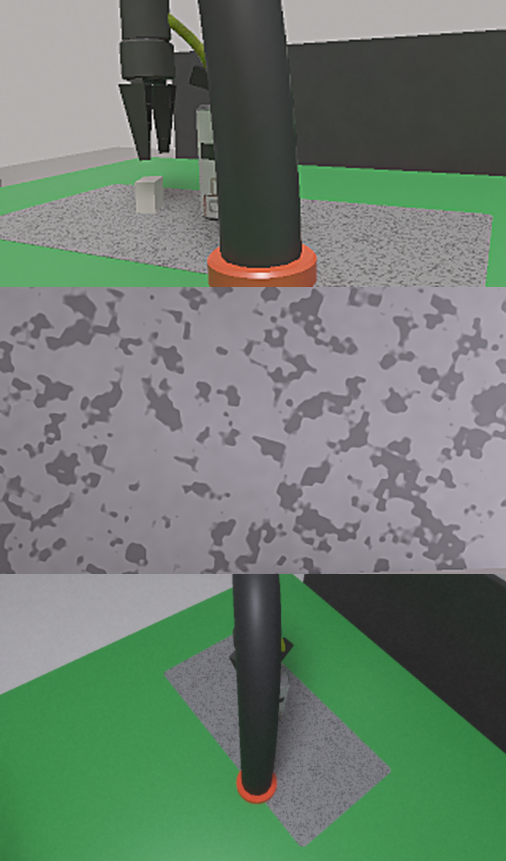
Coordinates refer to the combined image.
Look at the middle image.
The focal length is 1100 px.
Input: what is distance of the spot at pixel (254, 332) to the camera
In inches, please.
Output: 6.1 inches
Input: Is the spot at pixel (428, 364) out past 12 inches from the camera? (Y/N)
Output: N
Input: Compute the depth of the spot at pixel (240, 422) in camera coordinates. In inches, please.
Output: 6.3 inches
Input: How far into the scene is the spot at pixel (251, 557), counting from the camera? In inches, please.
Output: 6.5 inches
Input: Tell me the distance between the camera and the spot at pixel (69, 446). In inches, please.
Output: 6.4 inches
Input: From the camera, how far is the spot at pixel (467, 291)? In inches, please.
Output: 6.0 inches
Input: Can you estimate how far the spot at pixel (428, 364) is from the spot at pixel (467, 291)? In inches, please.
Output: 0.4 inches
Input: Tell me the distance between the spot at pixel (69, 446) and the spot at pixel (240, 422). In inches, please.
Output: 1.0 inches
